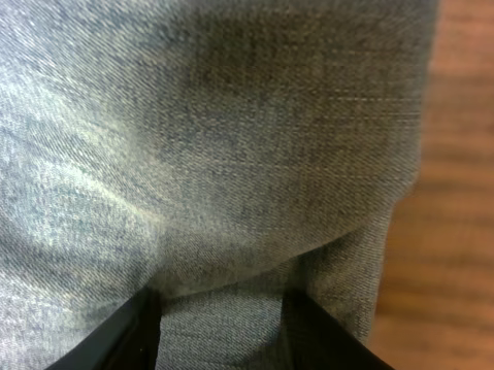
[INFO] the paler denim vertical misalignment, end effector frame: up: 45 millimetres
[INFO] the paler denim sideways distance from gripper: left: 15 millimetres
